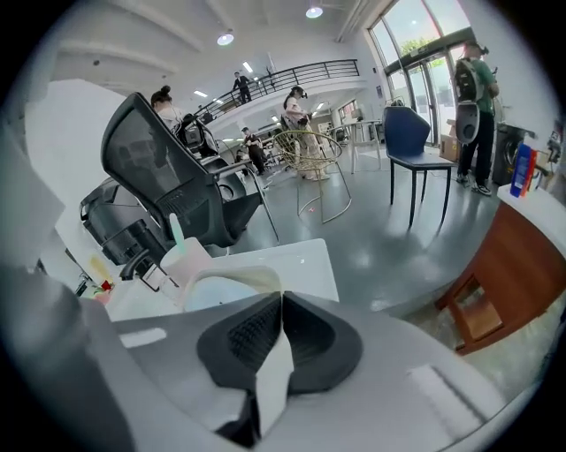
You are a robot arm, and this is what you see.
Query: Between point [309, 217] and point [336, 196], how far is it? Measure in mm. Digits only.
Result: 462
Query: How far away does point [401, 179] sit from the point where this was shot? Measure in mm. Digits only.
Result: 1293
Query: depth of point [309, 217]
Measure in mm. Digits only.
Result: 1223
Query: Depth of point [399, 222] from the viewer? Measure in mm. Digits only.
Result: 809
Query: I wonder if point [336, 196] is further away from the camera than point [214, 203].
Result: yes
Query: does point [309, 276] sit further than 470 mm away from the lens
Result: no
